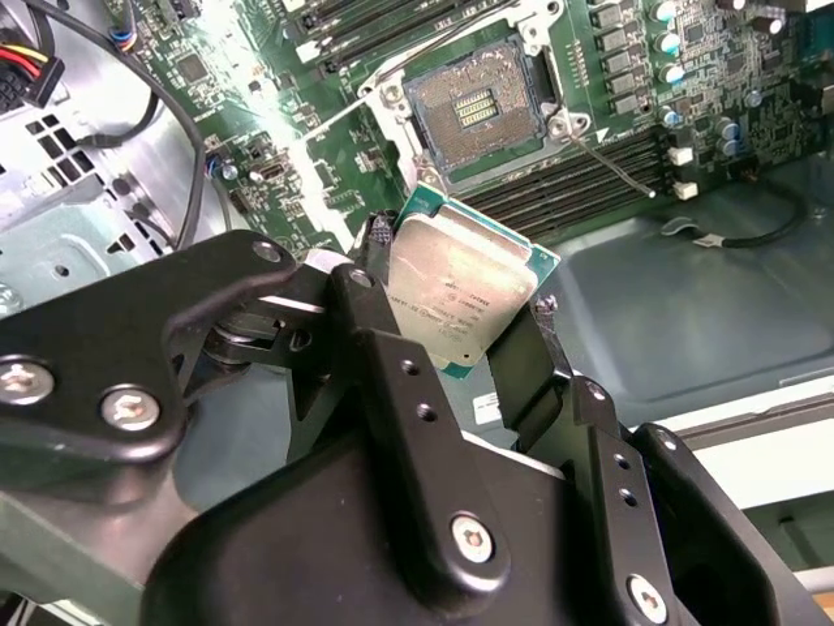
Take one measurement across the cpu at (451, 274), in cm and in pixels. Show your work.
Actual span ≈ 4.5 cm
Edge pixels: (392, 227), (510, 322)
Apparent span = √((510 - 392)² + (322 - 227)²) = 151 px
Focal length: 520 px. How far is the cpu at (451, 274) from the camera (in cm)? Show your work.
Distance = focal length · actual span / apparent span = 520 · 4.5 / 151 = 15.5 cm
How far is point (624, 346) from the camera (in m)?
0.227
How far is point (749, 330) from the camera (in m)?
0.206
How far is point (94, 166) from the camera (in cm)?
28.6
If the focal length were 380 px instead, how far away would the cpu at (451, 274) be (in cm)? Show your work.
Distance = focal length · actual span / apparent span = 380 · 4.5 / 151 = 11.3 cm
